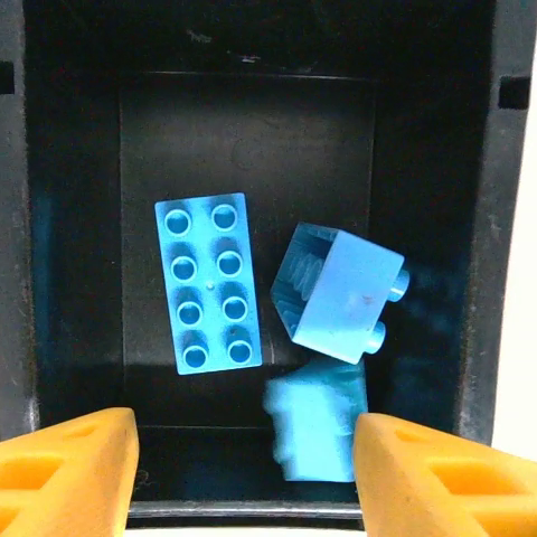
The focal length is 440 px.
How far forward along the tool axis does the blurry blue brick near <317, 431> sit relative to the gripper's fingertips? 3.7 centimetres
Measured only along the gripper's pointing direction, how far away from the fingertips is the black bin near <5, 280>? 1.9 centimetres
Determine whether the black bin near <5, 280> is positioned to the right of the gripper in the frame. No
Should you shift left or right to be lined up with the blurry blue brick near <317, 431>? Right
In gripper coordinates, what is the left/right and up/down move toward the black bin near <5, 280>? Left: 5.5 centimetres; up: 2.7 centimetres
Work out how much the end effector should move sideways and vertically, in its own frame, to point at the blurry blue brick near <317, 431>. Right: 2.3 centimetres; down: 3.8 centimetres
